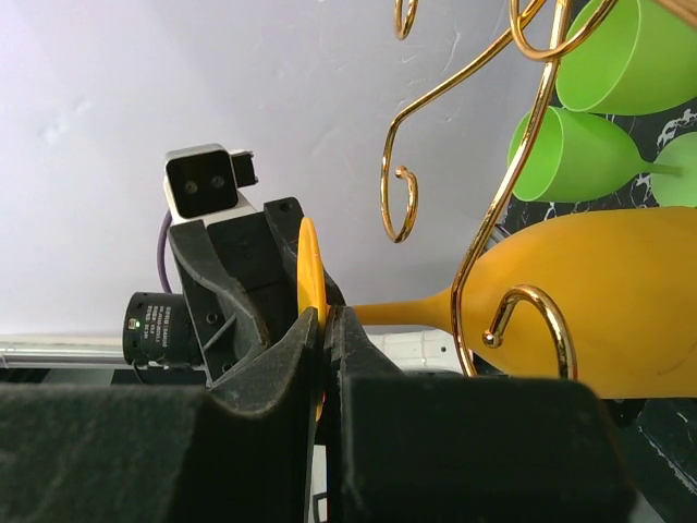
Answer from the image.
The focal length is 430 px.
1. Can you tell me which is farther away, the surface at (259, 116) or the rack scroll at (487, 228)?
the surface at (259, 116)
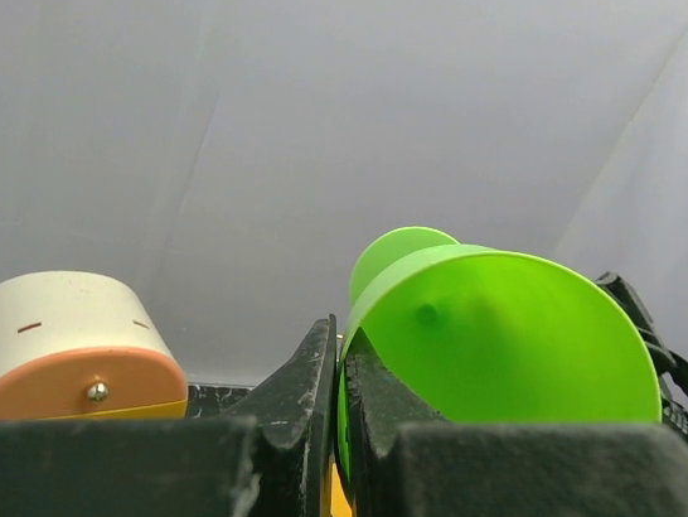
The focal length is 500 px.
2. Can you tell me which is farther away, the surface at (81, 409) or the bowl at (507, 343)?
the surface at (81, 409)
